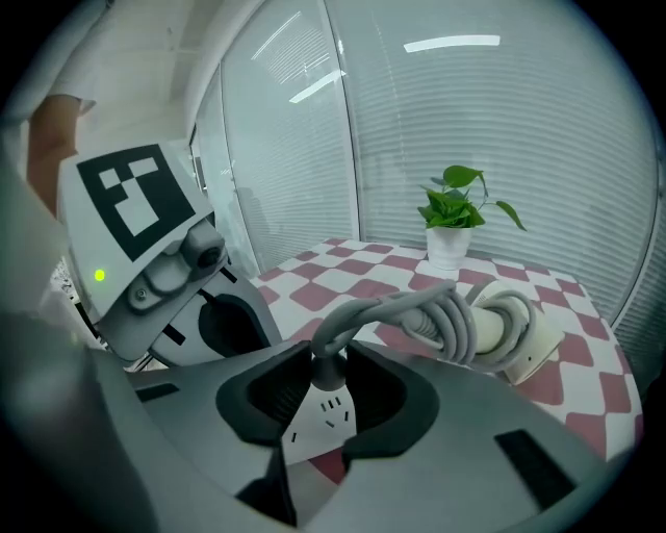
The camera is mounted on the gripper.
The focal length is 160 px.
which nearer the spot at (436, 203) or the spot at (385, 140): The spot at (436, 203)
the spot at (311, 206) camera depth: 697 mm
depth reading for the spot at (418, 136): 344 mm
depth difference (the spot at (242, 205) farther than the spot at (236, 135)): 309 mm
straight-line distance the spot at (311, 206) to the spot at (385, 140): 413 mm
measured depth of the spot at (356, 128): 429 mm
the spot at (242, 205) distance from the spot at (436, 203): 1299 mm
